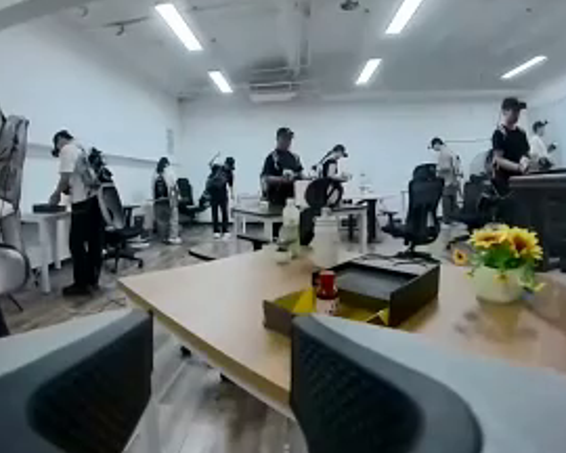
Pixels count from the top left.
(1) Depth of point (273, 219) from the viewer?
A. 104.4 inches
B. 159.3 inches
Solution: A. 104.4 inches
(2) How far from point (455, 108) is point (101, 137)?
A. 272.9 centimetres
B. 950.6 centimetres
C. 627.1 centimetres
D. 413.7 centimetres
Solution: C. 627.1 centimetres
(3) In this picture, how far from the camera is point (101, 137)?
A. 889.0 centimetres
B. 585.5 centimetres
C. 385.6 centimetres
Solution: C. 385.6 centimetres
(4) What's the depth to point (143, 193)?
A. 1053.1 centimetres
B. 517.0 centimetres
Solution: B. 517.0 centimetres
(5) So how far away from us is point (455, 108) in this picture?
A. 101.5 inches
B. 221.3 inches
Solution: B. 221.3 inches
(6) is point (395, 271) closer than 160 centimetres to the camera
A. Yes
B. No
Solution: A. Yes
